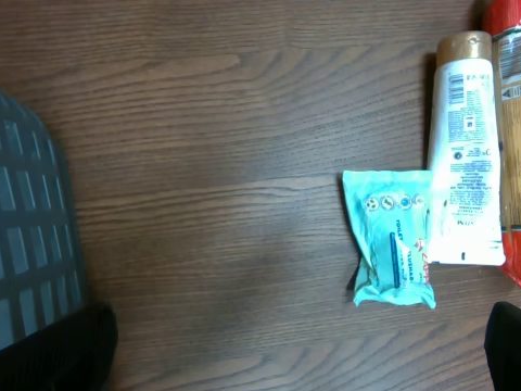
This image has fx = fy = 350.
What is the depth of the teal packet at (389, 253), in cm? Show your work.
Real size: about 12.1 cm
Opposite edges: (387, 171), (391, 302)
Apparent size = sqrt((391 - 387)^2 + (302 - 171)^2) = 131 px
Distance = focal length * real size / apparent size = 350 * 12.1 / 131 = 32.3 cm
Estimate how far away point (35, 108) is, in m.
0.314
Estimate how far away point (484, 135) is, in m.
0.311
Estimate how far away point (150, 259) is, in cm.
32.1
